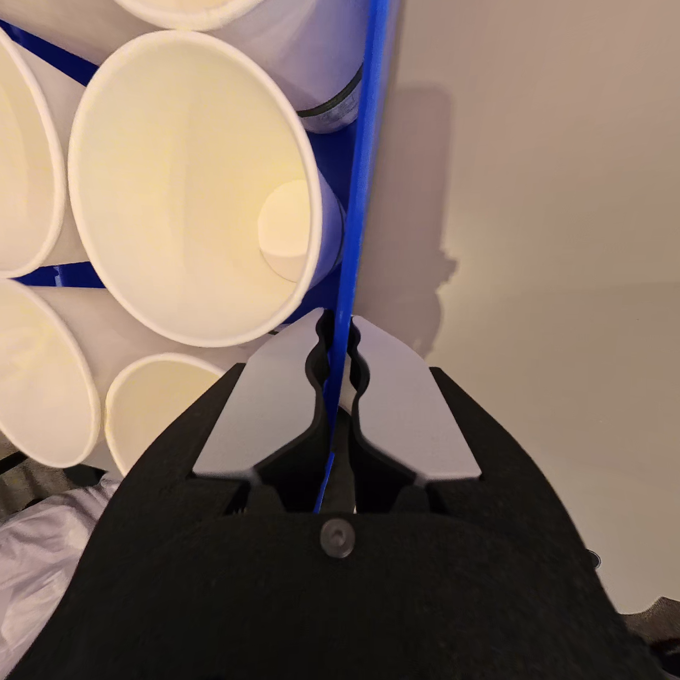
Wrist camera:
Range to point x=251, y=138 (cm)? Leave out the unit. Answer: 10.9
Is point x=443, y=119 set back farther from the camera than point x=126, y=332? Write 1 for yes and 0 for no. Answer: 1
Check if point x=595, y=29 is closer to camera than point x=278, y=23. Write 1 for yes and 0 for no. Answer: 0
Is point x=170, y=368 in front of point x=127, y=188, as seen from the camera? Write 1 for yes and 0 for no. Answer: 0
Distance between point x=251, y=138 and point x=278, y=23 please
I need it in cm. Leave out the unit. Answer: 3.5
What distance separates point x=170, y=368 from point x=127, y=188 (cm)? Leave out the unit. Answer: 7.0
